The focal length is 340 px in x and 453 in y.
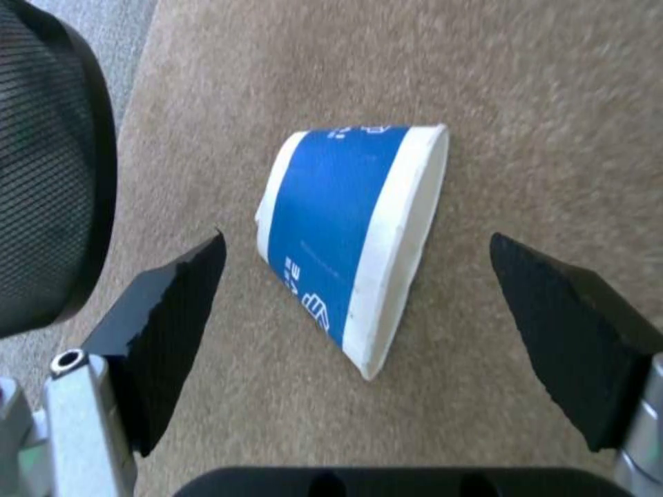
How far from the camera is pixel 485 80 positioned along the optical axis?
18.8 cm

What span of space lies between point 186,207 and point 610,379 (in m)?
0.325

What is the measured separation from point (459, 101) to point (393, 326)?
4.15 inches

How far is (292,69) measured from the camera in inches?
10.77

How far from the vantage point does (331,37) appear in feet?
0.841

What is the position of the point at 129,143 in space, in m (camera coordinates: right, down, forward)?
(-0.250, -0.096, 0.407)

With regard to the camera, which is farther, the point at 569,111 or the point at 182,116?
the point at 182,116

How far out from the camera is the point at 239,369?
245 mm

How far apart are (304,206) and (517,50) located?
0.137m

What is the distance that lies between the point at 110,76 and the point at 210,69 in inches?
9.88

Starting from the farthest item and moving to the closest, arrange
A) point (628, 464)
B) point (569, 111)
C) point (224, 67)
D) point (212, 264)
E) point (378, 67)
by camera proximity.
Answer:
point (224, 67) → point (378, 67) → point (569, 111) → point (212, 264) → point (628, 464)

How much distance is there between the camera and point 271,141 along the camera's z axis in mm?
273

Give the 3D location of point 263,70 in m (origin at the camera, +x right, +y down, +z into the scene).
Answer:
(-0.061, -0.118, 0.294)

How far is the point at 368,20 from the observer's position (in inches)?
9.47

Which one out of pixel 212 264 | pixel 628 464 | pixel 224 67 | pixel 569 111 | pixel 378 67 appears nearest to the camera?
pixel 628 464

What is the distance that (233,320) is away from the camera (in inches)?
10.17

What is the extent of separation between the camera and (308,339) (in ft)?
0.722

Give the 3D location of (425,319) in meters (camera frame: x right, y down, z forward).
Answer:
(0.051, 0.029, 0.183)

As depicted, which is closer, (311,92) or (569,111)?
(569,111)

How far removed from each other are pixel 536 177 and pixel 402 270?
0.247ft

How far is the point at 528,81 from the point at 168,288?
0.613 ft

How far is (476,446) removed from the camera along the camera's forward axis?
0.160 m

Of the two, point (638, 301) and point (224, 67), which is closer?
point (638, 301)
